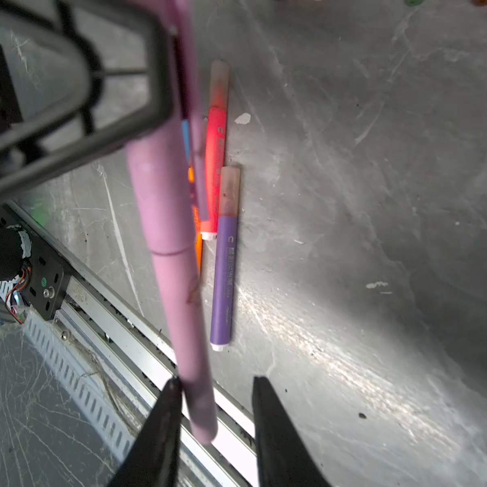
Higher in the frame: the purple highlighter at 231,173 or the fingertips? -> The purple highlighter at 231,173 is higher in the frame.
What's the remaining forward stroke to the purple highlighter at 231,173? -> About 14.3 centimetres, forward only.
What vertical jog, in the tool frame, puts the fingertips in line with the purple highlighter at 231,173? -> Go 3.3 centimetres up.
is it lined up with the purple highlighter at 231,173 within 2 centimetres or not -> no
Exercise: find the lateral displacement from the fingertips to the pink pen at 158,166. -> For the pink pen at 158,166: 1.0 centimetres left.
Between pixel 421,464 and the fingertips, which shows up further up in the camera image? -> The fingertips are further up in the camera image.
